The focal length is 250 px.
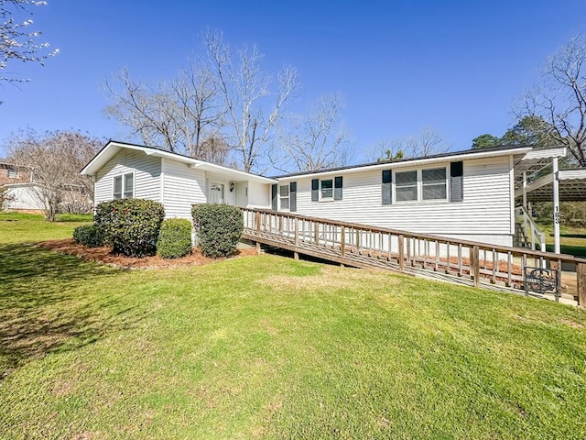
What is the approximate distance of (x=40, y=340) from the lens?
3.05 metres

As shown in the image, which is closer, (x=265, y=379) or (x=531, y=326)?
(x=265, y=379)

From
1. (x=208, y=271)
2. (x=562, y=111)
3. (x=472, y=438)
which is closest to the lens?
(x=472, y=438)

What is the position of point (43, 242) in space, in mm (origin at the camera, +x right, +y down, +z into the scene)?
(-9647, 867, 9789)

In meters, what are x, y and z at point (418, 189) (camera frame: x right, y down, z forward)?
(4.75, -1.16, 9.55)

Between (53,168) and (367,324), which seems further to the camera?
(53,168)

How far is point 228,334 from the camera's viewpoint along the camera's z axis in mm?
3293

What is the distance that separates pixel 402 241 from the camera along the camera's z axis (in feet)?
21.0

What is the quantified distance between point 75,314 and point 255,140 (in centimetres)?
2180

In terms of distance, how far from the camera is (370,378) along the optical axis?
251cm

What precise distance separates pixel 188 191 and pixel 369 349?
8795 millimetres

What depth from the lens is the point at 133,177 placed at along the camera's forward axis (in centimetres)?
1005

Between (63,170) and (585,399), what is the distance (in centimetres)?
2423

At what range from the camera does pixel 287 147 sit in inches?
995

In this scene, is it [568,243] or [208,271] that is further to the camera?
[568,243]

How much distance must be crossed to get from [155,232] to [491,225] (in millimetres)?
10932

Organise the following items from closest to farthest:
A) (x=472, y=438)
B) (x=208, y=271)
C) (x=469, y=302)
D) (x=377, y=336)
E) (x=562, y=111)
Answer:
(x=472, y=438) → (x=377, y=336) → (x=469, y=302) → (x=208, y=271) → (x=562, y=111)

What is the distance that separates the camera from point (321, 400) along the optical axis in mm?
2229

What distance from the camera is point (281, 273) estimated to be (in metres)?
6.28

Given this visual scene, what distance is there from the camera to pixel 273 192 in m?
13.8

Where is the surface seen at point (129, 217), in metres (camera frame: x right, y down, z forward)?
(-4.84, -0.07, 7.50)

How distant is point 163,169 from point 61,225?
35.7 feet

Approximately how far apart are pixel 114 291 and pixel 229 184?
8.25 metres
